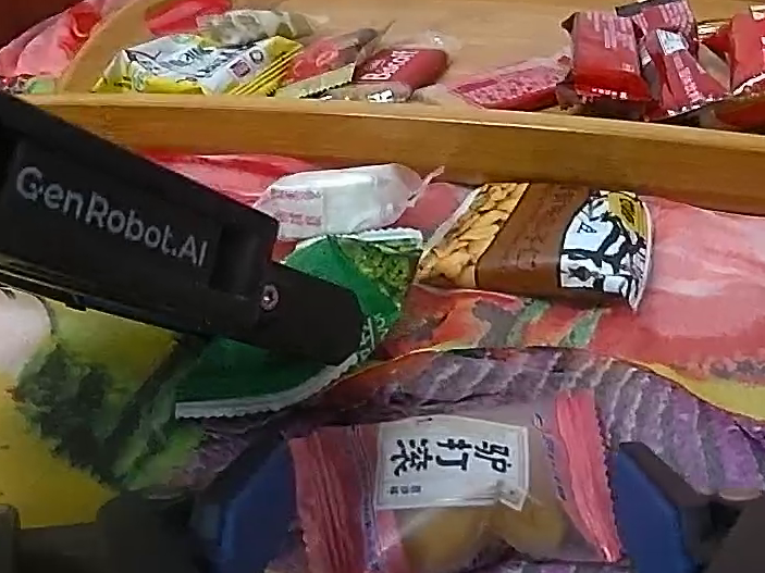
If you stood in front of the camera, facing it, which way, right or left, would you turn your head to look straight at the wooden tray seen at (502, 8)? Left.
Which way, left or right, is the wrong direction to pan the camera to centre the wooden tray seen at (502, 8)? Left.
